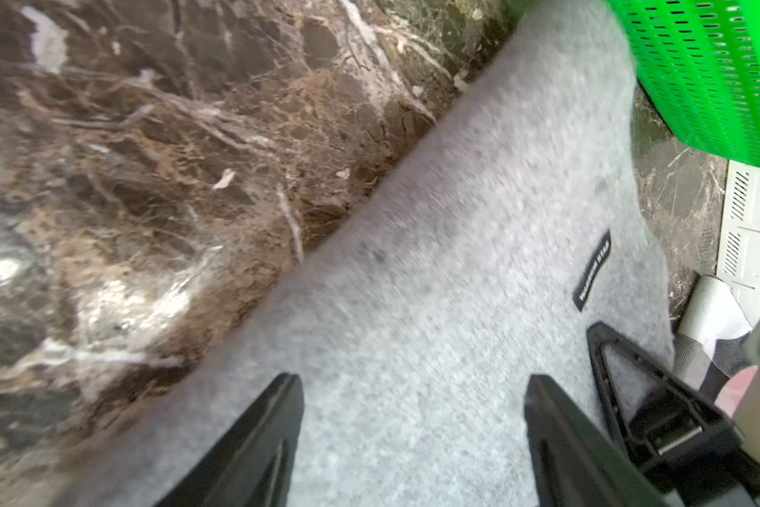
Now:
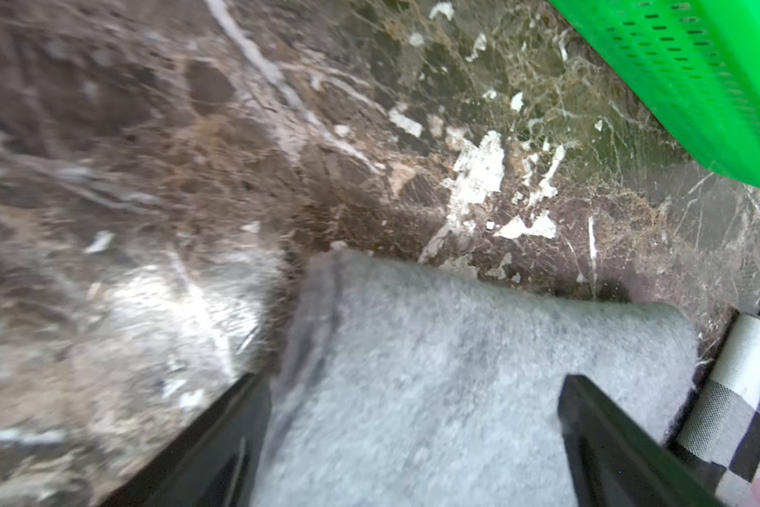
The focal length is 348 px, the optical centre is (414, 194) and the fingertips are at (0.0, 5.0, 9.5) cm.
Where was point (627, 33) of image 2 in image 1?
[646, 18]
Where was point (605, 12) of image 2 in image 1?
out of view
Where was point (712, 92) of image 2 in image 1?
[708, 70]
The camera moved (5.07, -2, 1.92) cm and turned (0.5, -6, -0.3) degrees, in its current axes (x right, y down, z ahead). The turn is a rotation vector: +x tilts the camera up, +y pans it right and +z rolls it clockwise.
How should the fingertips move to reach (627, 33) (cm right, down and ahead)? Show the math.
In image 1: (646, 18)
Lens distortion: small
Without the rotation = (646, 18) rotated by (-0.5, 6, 0.3) degrees = (703, 9)
Disparity in x = 703 - 627 = 76 px
Pixels from centre = 703 - 414 = 289 px
Depth = (focal length * move right - pixels from centre * move ahead) / disparity = (348 * 5.07 - 289 * 1.92) / 76 = (1764.36 - 554.88) / 76 = 1209.48 / 76 = 15.9 cm
Right of the camera: about 9.8 cm
Down from the camera: about -6.9 cm
From the fingertips = (right, down, depth) - fingertips = (9.8, -6.9, 15.9) - (0.0, 5.0, 9.5) = (9.8, -11.9, 6.4) cm
Would the fingertips close on that exact spot? no
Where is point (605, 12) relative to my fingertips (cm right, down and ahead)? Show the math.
In image 1: out of view, so can't triangulate
Depth by eye: about 15.2 cm
Right of the camera: about 8.4 cm
Down from the camera: about -7.5 cm
From the fingertips = (right, down, depth) - fingertips = (8.4, -7.5, 15.2) - (0.0, 5.0, 9.5) = (8.4, -12.5, 5.7) cm
Would the fingertips close on that exact spot? no
